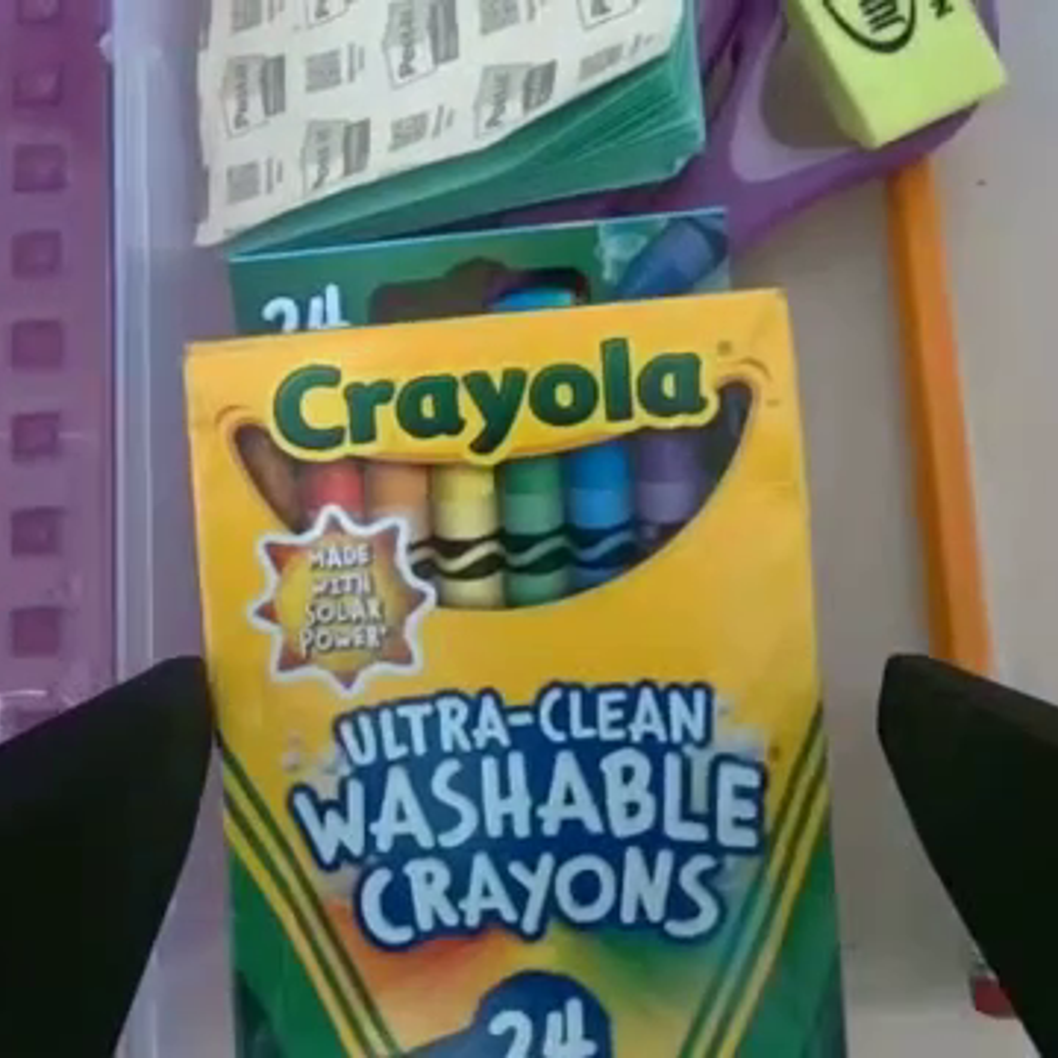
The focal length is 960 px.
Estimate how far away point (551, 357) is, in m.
0.107
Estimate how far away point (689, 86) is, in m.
0.121
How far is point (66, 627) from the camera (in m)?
0.153
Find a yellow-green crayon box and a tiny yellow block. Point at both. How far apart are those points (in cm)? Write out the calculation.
Yellow-green crayon box: at (527, 794), depth ≈ 10.4 cm
Tiny yellow block: at (906, 57), depth ≈ 12.3 cm
Difference in the image plane ≈ 10.4 cm
Depth difference = 12.3 - 10.4 = 1.9 cm
Total distance = √(difference in the image plane² + depth difference²) = √(10.4² + 1.9²) = 10.6 cm
